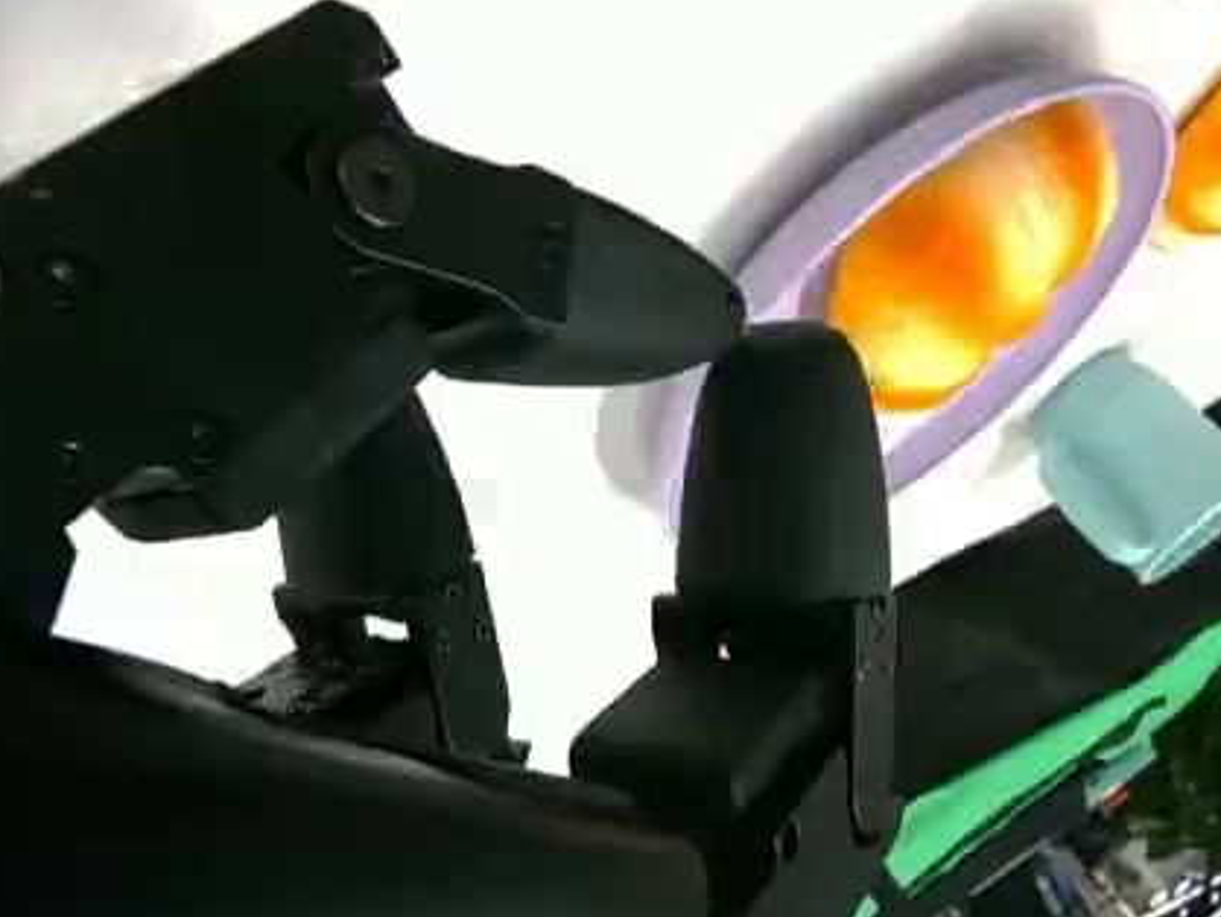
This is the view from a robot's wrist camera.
How wide does the hand have to open to take the light blue mug at <1143, 471> in millimetres?

79

What distance is the light blue mug at <1143, 471> from the camera at in millimetres?

532

